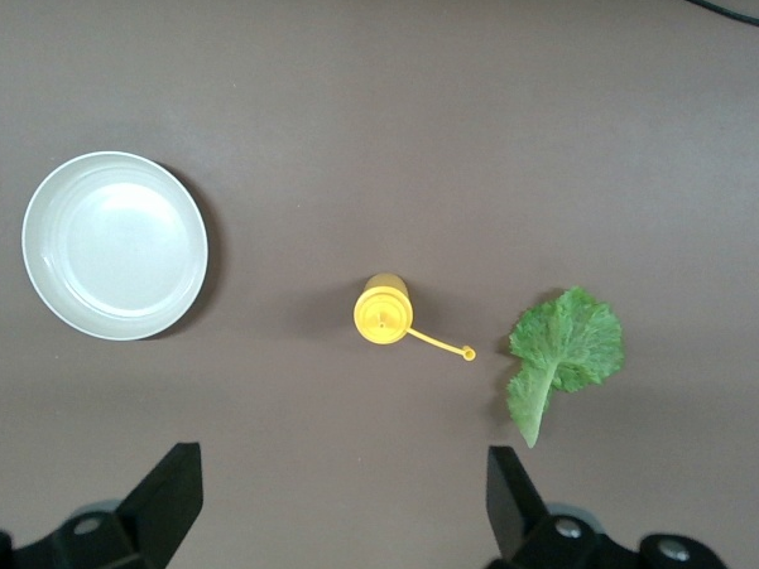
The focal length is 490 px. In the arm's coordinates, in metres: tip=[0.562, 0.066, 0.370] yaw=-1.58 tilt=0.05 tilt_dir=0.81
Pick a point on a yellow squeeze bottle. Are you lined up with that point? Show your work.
Yellow squeeze bottle: pixel (383, 309)
Where the gripper would land: (374, 332)
Gap right in the picture ≈ 0.008 m
Gap up in the picture ≈ 0.019 m
Picture right, in the arm's axes = (cos(yaw), sin(yaw)) = (cos(-1.58), sin(-1.58)) = (-0.009, -1.000)
Picture up, in the arm's axes = (-sin(yaw), cos(yaw)) = (1.000, -0.009)
Move = gap right × picture right + gap up × picture up = 0.008 × (-0.009, -1.000) + 0.019 × (1.000, -0.009) = (0.019, -0.008) m
Target = tip + move = (0.562, 0.066) + (0.019, -0.008) = (0.581, 0.058) m
Distance to move = √(0.019² + (-0.008)²) = 0.021 m
Lined up (within 0.02 m)? 0.021 ≥ 0.02, so no
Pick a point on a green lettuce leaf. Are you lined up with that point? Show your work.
Green lettuce leaf: pixel (563, 348)
Where the gripper would land: (374, 332)
Gap right in the picture ≈ 0.193 m
Gap up in the picture ≈ -0.043 m
Picture right, in the arm's axes = (cos(yaw), sin(yaw)) = (cos(-1.58), sin(-1.58)) = (-0.009, -1.000)
Picture up, in the arm's axes = (-sin(yaw), cos(yaw)) = (1.000, -0.009)
Move = gap right × picture right + gap up × picture up = 0.193 × (-0.009, -1.000) + (-0.043) × (1.000, -0.009) = (-0.045, -0.193) m
Target = tip + move = (0.562, 0.066) + (-0.045, -0.193) = (0.517, -0.127) m
Distance to move = √((-0.045)² + (-0.193)²) = 0.198 m
Lined up (within 0.02 m)? 0.198 ≥ 0.02, so no
